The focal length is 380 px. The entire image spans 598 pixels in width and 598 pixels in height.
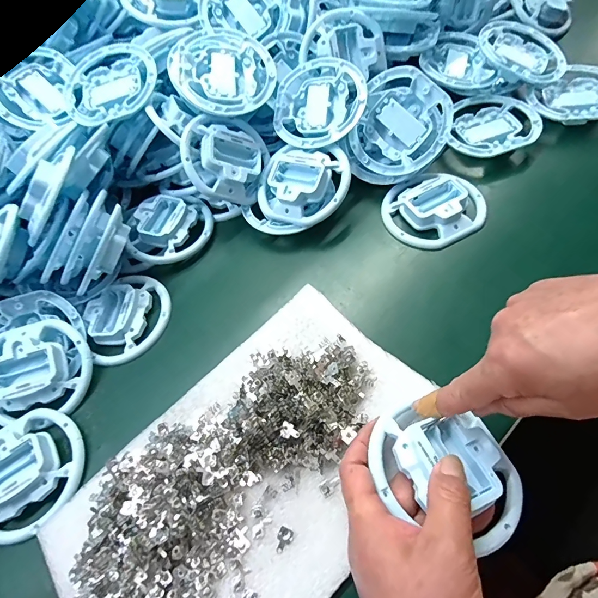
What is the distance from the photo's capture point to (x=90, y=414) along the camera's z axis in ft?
1.196

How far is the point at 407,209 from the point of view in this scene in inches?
16.06

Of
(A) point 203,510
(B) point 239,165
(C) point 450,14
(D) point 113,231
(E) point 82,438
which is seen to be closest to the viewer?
(A) point 203,510

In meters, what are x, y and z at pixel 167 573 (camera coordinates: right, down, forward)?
(-0.090, 0.188, 0.264)

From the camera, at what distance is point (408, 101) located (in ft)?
1.354

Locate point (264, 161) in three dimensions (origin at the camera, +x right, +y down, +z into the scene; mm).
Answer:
(-41, -162, 454)

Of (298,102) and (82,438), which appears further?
(298,102)

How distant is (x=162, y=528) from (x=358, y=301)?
0.243 meters

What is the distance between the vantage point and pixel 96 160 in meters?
0.395

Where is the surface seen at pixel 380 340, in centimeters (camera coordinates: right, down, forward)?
(7.3, 3.7, 34.2)

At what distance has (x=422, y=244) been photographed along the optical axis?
395 millimetres

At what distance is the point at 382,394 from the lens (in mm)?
315

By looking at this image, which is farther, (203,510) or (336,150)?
(336,150)

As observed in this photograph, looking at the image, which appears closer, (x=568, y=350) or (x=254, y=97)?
(x=568, y=350)

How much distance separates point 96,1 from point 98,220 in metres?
0.344

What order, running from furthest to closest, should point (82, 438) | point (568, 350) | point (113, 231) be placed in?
point (113, 231) → point (82, 438) → point (568, 350)

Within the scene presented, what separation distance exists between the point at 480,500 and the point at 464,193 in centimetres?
28.9

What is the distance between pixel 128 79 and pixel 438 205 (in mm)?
364

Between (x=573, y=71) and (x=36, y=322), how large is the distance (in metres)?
0.683

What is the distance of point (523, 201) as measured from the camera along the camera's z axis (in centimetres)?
40.4

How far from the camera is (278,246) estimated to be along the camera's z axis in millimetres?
440

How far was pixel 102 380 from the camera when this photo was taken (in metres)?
0.381

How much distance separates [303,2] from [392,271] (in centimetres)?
34.3
